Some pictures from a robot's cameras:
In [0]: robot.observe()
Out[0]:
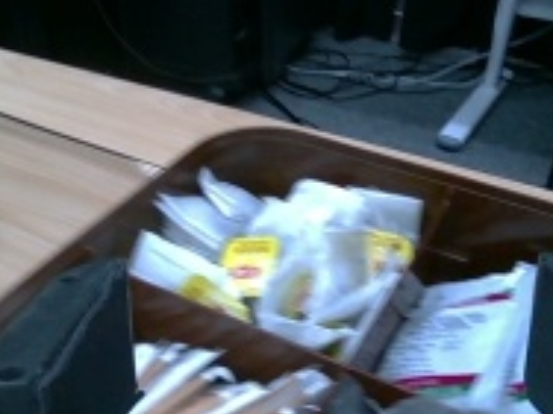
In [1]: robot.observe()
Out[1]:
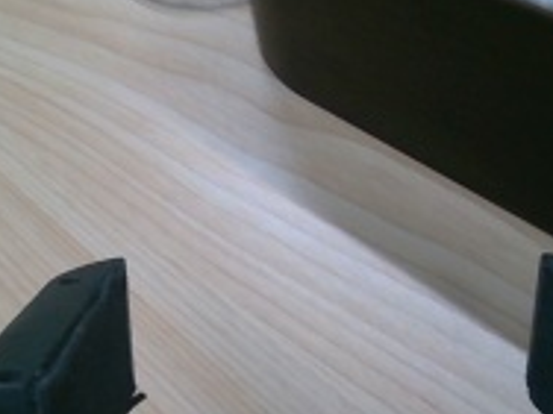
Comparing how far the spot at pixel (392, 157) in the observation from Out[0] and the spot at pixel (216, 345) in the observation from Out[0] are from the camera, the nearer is the spot at pixel (216, 345) in the observation from Out[0].
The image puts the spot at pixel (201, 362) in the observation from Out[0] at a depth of 0.25 m.
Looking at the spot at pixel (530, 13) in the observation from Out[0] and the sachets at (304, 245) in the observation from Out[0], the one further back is the spot at pixel (530, 13) in the observation from Out[0].
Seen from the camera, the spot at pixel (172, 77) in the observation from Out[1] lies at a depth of 0.22 m.
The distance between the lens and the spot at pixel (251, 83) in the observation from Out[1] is 0.21 m.
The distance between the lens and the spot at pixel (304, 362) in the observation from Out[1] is 0.15 m.
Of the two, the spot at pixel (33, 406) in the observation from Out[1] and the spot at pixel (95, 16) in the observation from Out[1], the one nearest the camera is the spot at pixel (33, 406) in the observation from Out[1].
